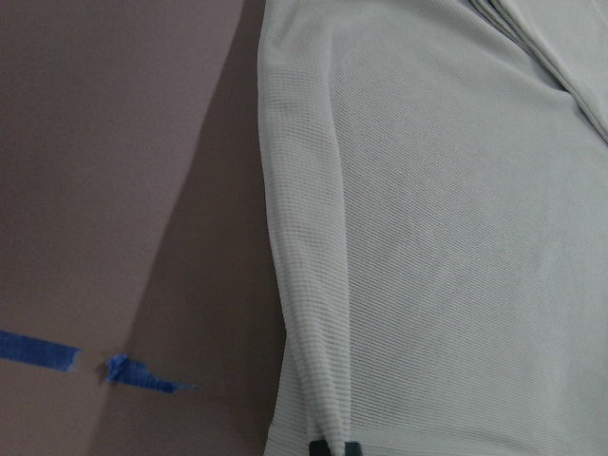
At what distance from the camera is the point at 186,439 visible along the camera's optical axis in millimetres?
204

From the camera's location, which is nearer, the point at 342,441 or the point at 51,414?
the point at 342,441

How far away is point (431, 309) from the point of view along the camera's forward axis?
0.29 metres

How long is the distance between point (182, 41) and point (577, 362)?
1.284ft

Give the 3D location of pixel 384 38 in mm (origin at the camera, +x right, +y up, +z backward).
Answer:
(54, 130, -299)

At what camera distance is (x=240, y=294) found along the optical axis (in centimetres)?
22.6

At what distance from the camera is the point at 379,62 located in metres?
0.29

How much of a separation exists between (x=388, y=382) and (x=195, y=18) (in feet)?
0.76

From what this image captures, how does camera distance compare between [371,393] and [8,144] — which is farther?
[371,393]

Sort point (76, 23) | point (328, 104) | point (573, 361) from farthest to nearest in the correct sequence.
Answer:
point (573, 361), point (328, 104), point (76, 23)

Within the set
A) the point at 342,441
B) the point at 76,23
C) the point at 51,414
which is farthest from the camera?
the point at 76,23

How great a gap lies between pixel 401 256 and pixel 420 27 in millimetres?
169

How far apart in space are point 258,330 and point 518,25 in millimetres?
337

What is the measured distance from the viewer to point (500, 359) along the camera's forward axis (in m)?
0.32

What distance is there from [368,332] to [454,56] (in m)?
0.22

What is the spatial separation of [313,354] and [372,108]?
0.18 meters

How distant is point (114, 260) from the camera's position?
0.20 m

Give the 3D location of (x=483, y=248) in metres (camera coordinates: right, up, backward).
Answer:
(0.132, -0.013, -0.327)

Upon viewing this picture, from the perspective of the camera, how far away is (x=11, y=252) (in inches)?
6.99

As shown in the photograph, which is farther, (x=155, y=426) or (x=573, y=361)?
(x=573, y=361)

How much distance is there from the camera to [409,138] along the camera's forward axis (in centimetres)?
30.0

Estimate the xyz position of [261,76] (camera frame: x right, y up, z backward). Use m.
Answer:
(-0.022, 0.081, -0.232)

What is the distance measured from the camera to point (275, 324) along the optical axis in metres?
0.23
